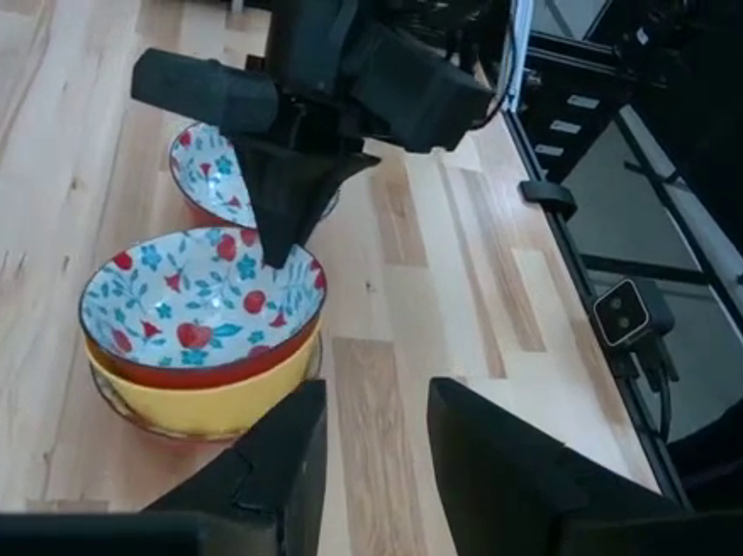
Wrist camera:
(1) If you counted objects on each side of the photo's vertical midline, which side's count, right or left, would leave out the patterned bowl at (199, 316)?
Solution: right
(2) Which vertical line of a 3x3 composition grid lies closer to the patterned bowl at (199, 316): left or right?
Solution: left
